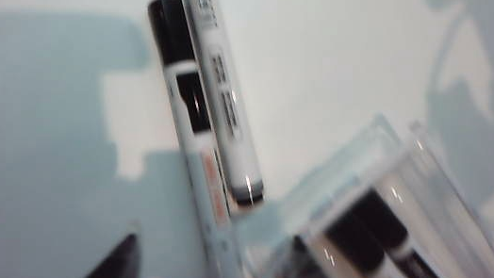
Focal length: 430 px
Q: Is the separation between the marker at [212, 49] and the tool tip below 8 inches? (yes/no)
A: Yes.
